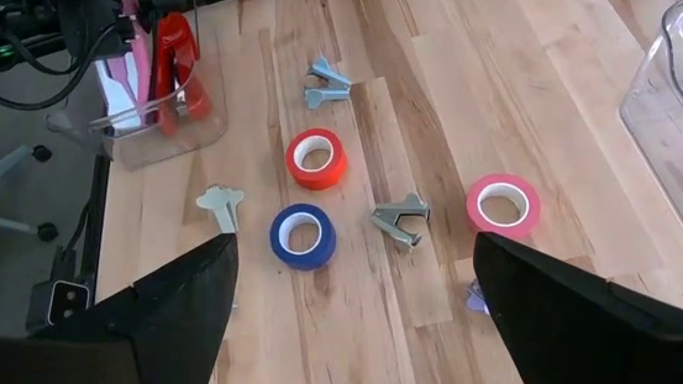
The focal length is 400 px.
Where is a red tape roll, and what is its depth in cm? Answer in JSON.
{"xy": [315, 140], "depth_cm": 43.5}
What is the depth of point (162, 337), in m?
0.066
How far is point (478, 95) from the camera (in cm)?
44.2
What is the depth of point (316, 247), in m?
0.378
